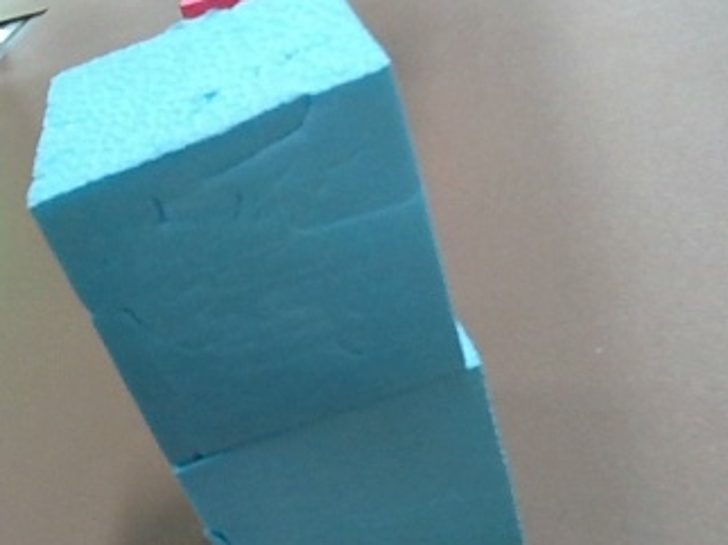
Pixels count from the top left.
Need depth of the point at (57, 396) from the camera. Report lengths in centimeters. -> 29.3 cm
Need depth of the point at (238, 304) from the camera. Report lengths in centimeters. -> 14.7 cm
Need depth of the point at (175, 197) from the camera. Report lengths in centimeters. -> 13.3 cm
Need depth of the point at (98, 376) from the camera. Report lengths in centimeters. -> 29.7 cm
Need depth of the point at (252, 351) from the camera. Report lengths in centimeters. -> 15.4 cm
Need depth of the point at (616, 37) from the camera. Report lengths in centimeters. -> 39.7 cm
